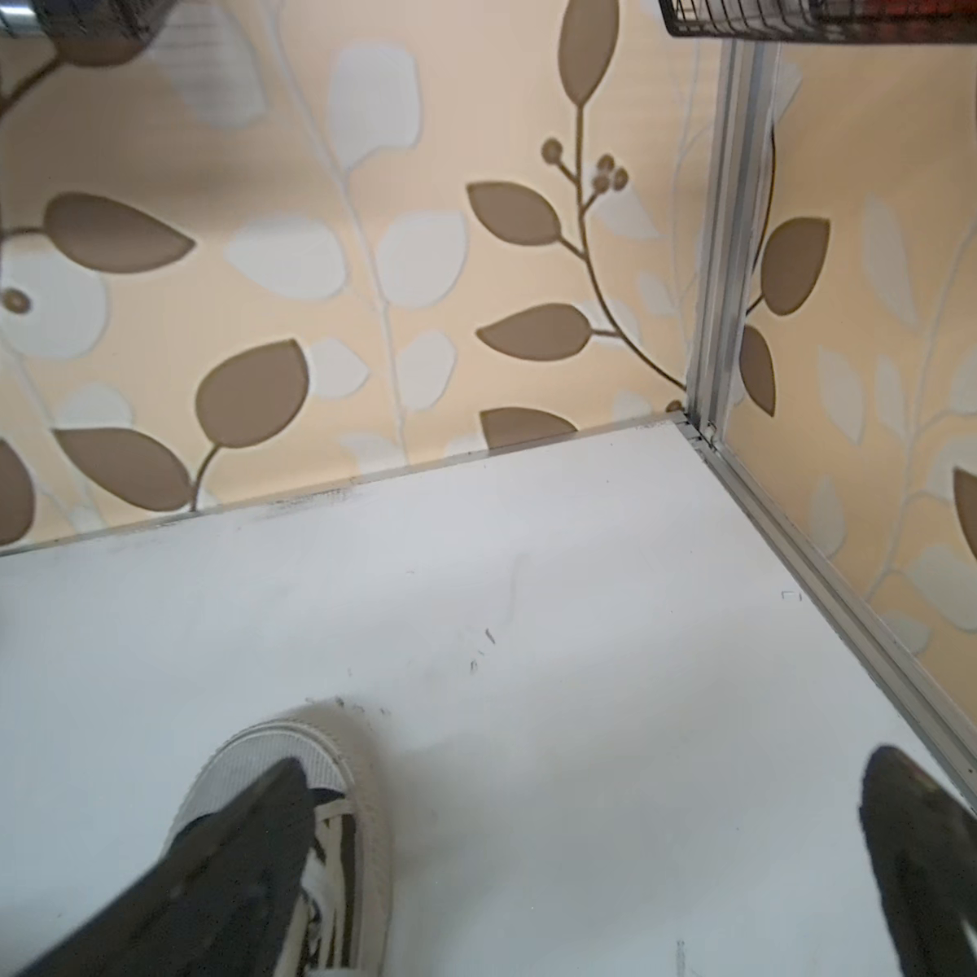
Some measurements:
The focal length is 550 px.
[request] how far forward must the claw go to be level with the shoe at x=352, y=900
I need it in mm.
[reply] Approx. 79 mm.
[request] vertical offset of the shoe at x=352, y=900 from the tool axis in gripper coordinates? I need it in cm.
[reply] Go 18.1 cm down.
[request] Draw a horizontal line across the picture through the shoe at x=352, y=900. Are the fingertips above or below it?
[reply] The fingertips appear above the shoe at x=352, y=900 in the picture.
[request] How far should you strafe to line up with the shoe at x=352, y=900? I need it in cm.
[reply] 9.9 cm to the left, roughly.
